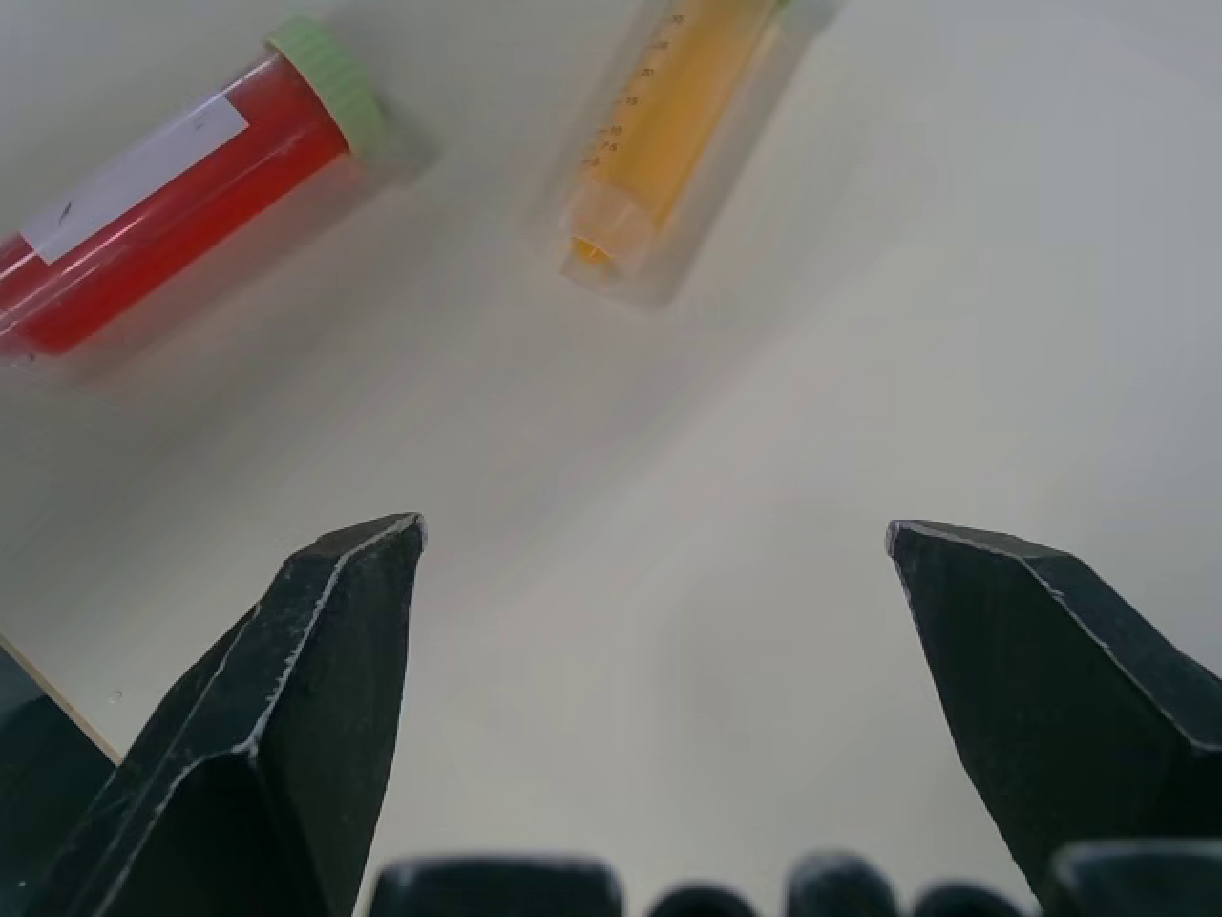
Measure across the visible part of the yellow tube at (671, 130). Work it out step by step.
True size ≈ 2.7 cm
Opposite edges: (615, 100), (703, 147)
Size in the image = sqrt((703 - 615)^2 + (147 - 100)^2) = 100 px
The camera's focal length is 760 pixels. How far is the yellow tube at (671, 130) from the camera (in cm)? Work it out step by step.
Depth = focal length * true size / size in the image = 760 * 2.7 / 100 = 20.5 cm
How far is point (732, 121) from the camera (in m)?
0.21
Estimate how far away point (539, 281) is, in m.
0.20
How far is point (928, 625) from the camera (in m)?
0.09
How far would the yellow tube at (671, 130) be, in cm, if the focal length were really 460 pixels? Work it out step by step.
Depth = focal length * true size / size in the image = 460 * 2.7 / 100 = 12.4 cm
